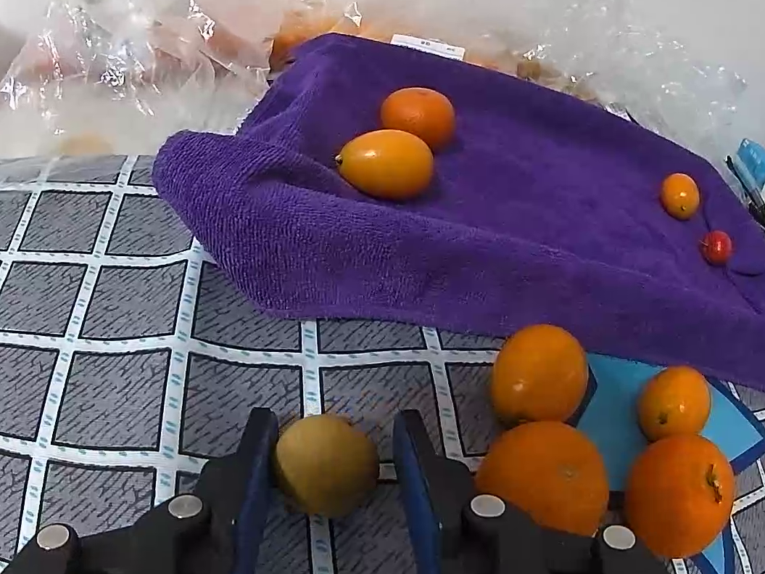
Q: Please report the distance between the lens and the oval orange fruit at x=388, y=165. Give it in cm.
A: 18.0 cm
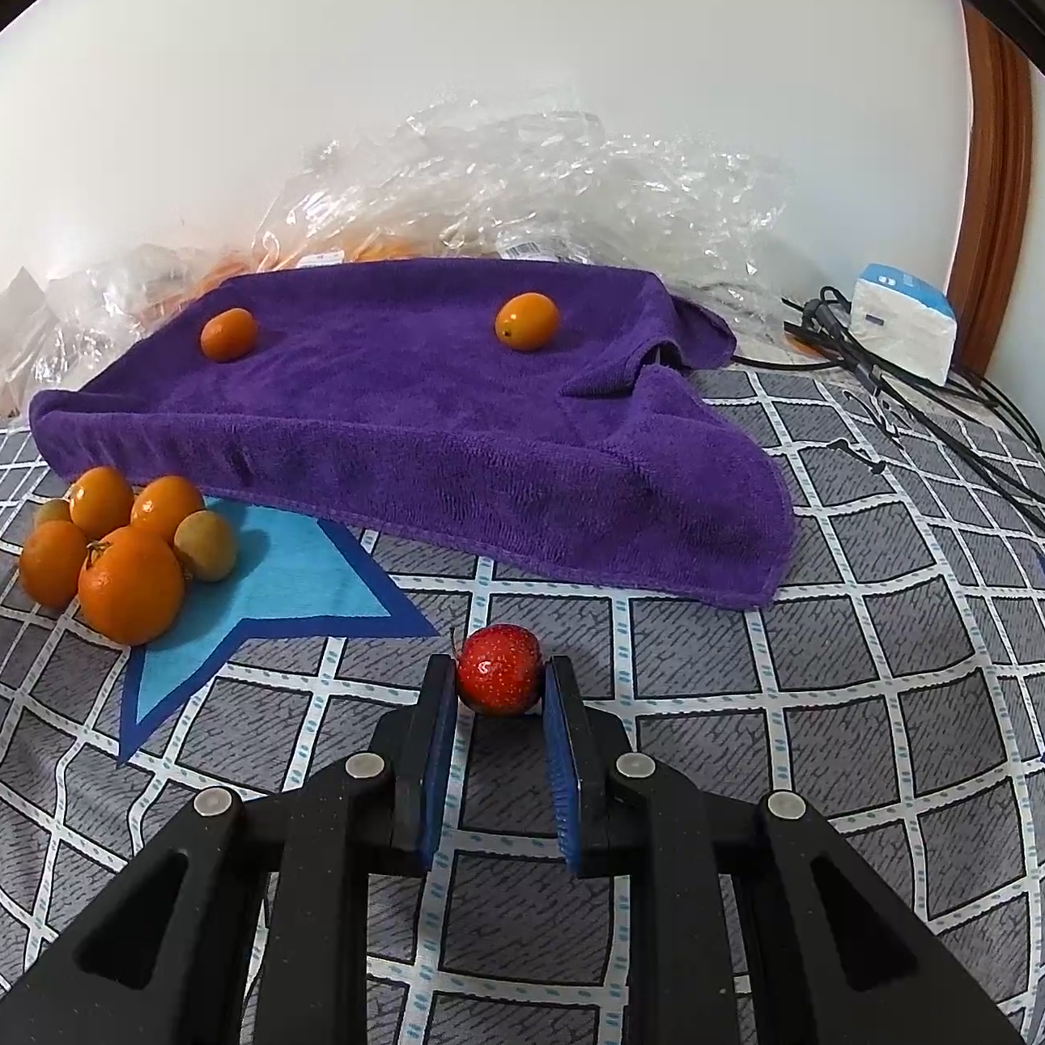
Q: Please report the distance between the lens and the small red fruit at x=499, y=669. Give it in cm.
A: 11.0 cm
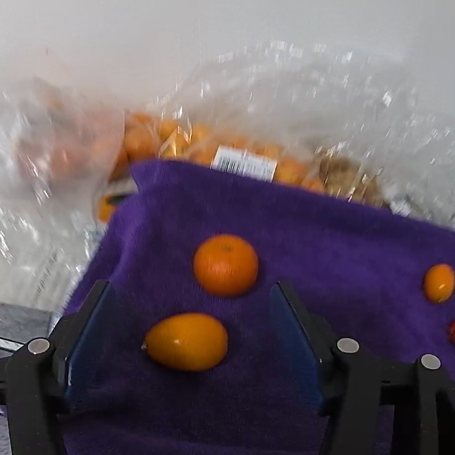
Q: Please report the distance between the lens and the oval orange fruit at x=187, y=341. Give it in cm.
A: 13.9 cm
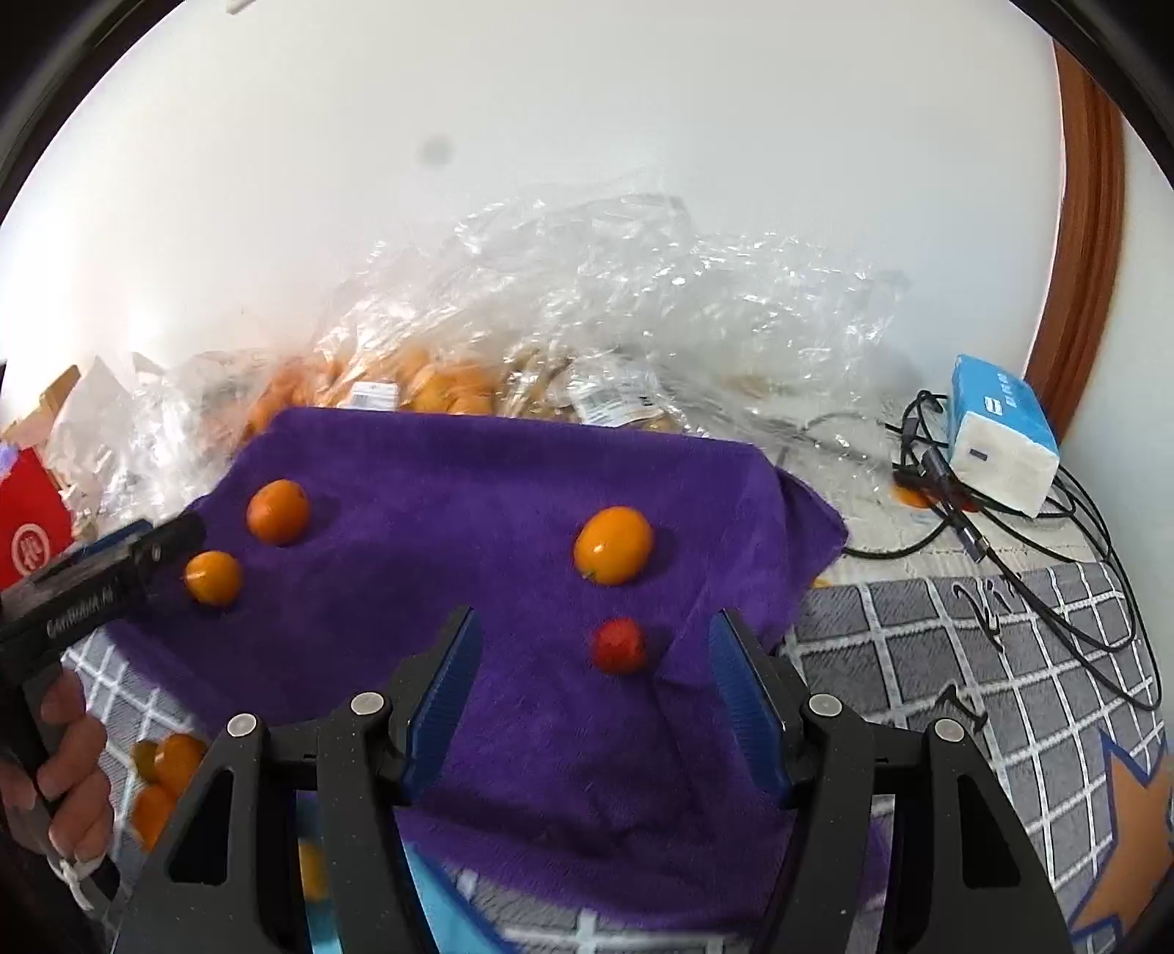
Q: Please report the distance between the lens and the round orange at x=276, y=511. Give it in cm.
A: 21.5 cm
